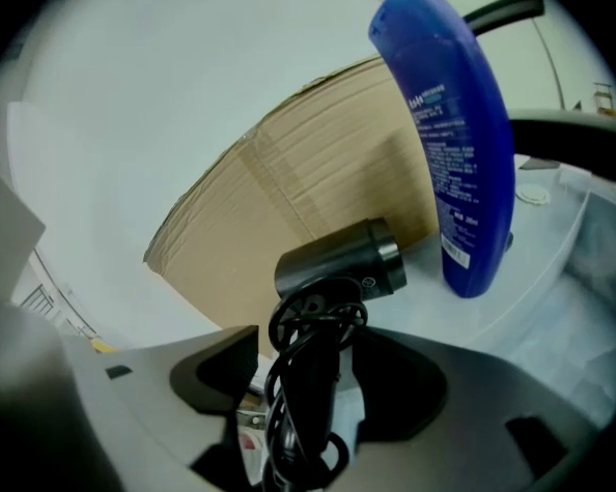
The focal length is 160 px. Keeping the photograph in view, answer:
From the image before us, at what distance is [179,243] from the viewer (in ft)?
0.659

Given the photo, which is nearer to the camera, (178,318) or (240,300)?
(240,300)

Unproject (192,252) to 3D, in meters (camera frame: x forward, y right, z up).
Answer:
(0.206, -0.177, -0.009)

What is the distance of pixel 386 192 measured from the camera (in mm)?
154

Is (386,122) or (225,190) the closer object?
(386,122)

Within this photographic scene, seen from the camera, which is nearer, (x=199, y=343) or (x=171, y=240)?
(x=199, y=343)

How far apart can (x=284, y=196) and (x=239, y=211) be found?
0.192 feet

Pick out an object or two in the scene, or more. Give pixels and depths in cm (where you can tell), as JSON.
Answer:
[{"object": "black hair dryer", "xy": [338, 262]}, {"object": "cardboard sheet", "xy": [282, 196], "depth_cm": 16.1}, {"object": "blue bottle", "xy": [452, 144]}, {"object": "white sink counter", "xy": [551, 248]}]

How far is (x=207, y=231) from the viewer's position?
0.187 meters

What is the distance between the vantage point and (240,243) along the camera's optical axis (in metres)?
0.192

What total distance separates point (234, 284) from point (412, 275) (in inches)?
9.33

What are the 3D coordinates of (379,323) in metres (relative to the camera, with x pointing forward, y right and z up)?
(0.120, 0.061, -0.066)

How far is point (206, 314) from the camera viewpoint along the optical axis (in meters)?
0.281

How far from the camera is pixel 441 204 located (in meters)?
0.083

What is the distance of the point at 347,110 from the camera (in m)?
0.120

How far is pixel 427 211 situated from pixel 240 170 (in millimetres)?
220

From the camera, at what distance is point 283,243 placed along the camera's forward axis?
7.36 inches

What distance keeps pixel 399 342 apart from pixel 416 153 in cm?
17.5
